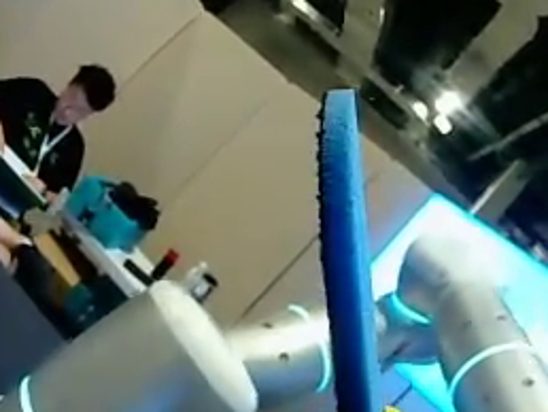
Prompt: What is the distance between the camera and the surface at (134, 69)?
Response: around 263.1 cm

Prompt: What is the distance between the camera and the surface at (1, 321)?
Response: around 77.0 cm

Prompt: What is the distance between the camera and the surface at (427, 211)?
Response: around 172.8 cm

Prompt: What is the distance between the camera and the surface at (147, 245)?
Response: around 233.8 cm

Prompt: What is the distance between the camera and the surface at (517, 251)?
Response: around 144.2 cm

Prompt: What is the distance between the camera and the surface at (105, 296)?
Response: around 182.4 cm

